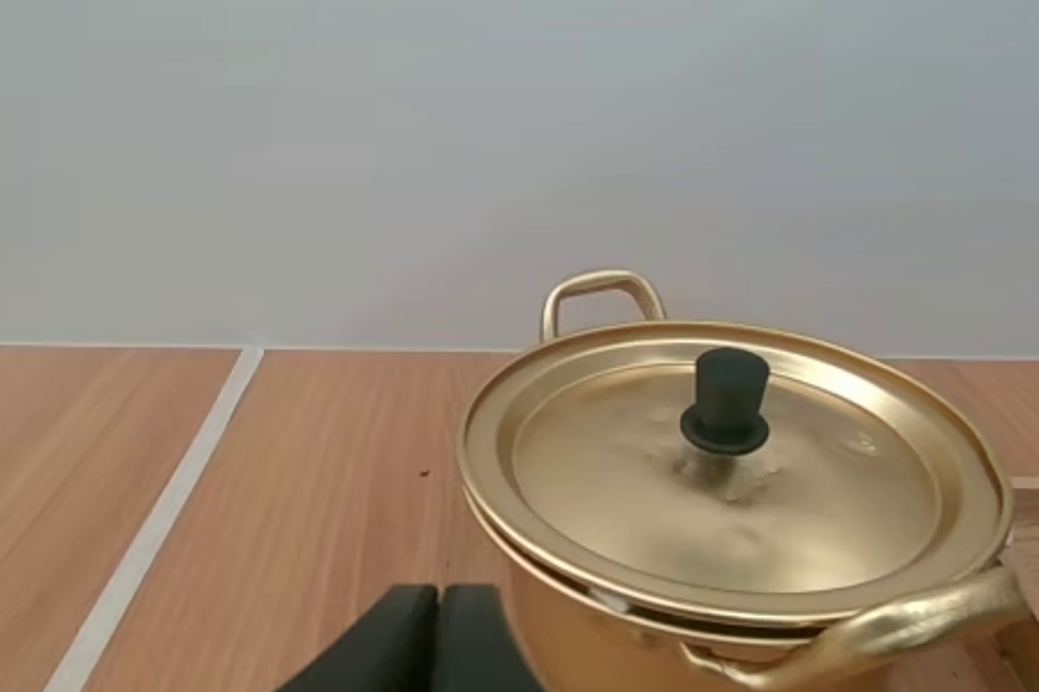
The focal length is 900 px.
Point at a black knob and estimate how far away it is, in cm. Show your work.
Location: (723, 401)
Edge pixels: (723, 454), (727, 348)
Apparent size = √((727 - 723)² + (454 - 348)²) = 106 px
True size ≈ 3.3 cm
Depth = focal length × true size / apparent size = 900 × 3.3 / 106 = 28.0 cm
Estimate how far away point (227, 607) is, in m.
0.32
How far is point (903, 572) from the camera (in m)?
0.23
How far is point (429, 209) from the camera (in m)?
0.45
